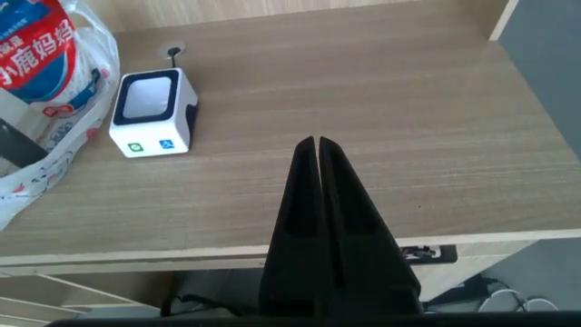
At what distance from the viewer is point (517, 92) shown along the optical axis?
1.504 feet

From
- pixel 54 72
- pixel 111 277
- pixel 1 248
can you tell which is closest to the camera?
pixel 1 248

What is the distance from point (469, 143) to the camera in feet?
1.359

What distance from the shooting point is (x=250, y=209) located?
0.381 meters

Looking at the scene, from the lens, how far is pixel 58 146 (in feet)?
1.320

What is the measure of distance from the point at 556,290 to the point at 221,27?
4.201 feet

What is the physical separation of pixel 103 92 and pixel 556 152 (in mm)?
685

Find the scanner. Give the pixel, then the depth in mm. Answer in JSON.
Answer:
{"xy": [152, 113], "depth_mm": 407}

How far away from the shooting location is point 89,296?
3.052ft

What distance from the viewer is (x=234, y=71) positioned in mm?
537

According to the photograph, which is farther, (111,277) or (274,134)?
(111,277)

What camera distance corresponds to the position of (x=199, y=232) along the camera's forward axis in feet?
1.208

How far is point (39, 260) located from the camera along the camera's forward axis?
14.86 inches

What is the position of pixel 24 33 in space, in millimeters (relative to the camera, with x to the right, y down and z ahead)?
(-387, -185, 427)

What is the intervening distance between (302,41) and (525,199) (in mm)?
439

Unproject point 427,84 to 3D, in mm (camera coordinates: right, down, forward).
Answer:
(221, -124, 482)

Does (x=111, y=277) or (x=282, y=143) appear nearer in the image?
(x=282, y=143)

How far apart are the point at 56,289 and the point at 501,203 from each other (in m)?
1.173
